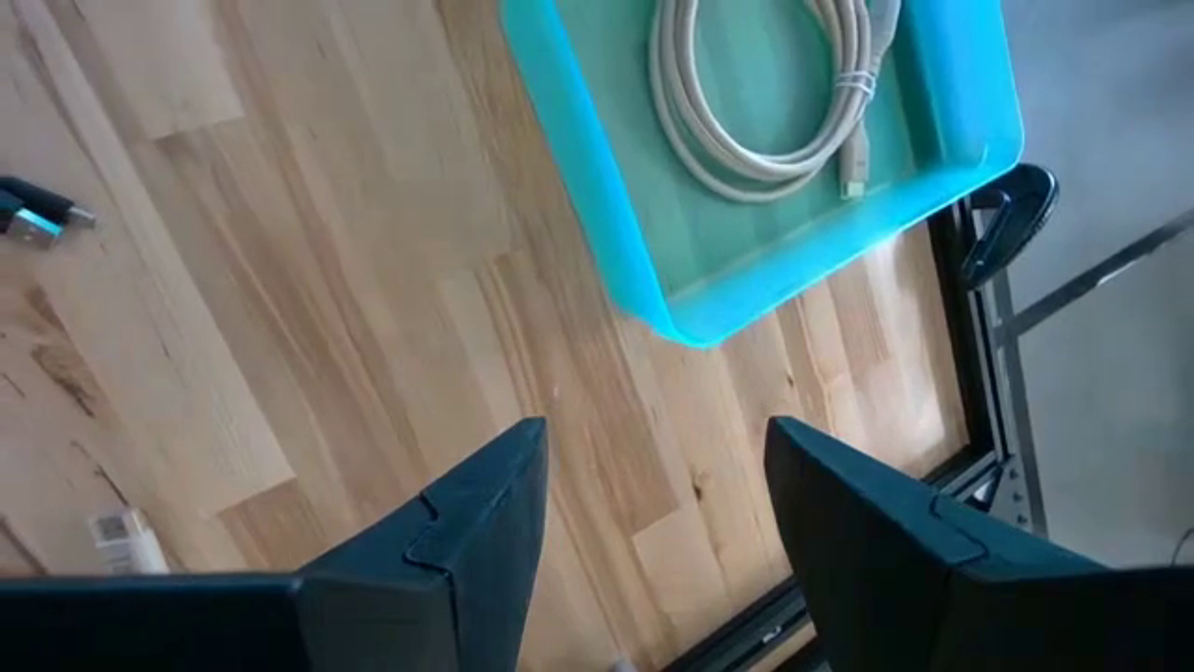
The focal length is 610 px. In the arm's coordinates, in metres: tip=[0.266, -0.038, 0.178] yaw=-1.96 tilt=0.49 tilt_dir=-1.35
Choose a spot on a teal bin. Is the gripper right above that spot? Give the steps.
Teal bin: pixel (706, 260)
Where the gripper would land: (465, 343)
Offset right in the picture ≈ 0.135 m
Offset up in the picture ≈ 0.042 m
Picture right, in the arm's axes = (cos(yaw), sin(yaw)) = (cos(-1.96), sin(-1.96)) = (-0.379, -0.925)
Picture up, in the arm's axes = (-sin(yaw), cos(yaw)) = (0.925, -0.379)
Move = offset right · picture right + offset up · picture up = 0.135 · (-0.379, -0.925) + 0.042 · (0.925, -0.379) = (-0.012, -0.141) m
New position = tip + move = (0.266, -0.038) + (-0.012, -0.141) = (0.254, -0.179) m
Distance to move = √((-0.012)² + (-0.141)²) = 0.142 m
Lined up (within 0.02 m)? 0.142 ≥ 0.02, so no
